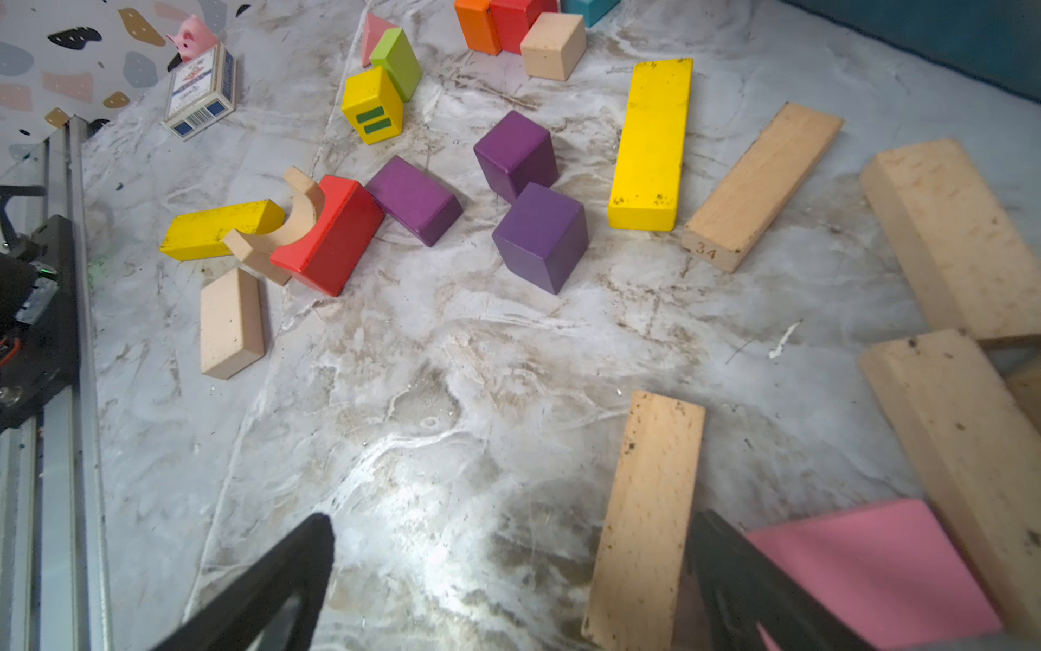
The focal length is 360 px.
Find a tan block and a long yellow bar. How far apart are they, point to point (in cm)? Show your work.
Tan block: at (554, 42), depth ≈ 21.4 cm
Long yellow bar: at (645, 191), depth ≈ 16.4 cm
Offset in the image plane ≈ 10.5 cm
Depth offset = 21.4 - 16.4 = 5.0 cm
Distance = √(offset in the image plane² + depth offset²) = √(10.5² + 5.0²) = 11.6 cm
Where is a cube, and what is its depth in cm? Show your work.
Location: (540, 236)
Opposite edges: (507, 213), (580, 258)
Span in the image = √((580 - 507)² + (258 - 213)²) = 86 px
Actual span ≈ 3.8 cm
Distance = focal length × actual span / span in the image = 360 × 3.8 / 86 = 15.9 cm
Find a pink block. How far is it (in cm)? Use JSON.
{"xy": [876, 561], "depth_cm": 10.0}
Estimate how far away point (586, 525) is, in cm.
13.5
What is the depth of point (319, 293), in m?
0.218
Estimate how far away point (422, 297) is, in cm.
19.6
